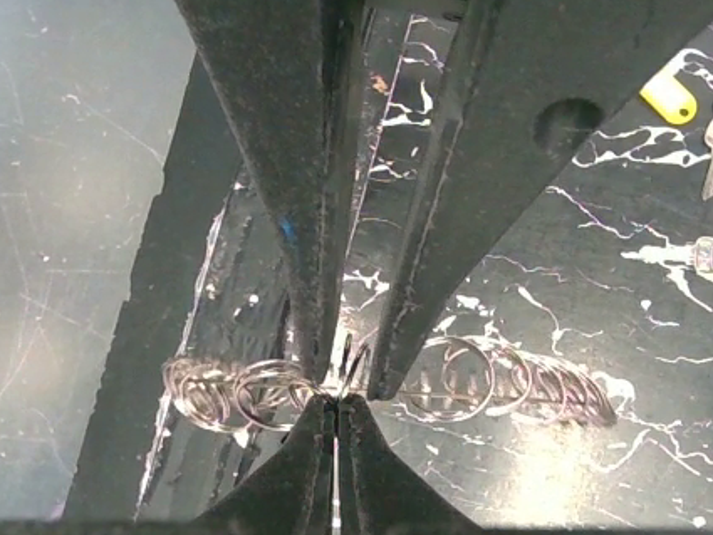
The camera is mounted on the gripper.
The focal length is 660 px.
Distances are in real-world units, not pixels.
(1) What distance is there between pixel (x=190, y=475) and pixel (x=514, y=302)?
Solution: 25.2 cm
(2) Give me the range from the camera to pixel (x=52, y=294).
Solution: 48.8 cm
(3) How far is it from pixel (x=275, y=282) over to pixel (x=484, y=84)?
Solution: 39.5 cm
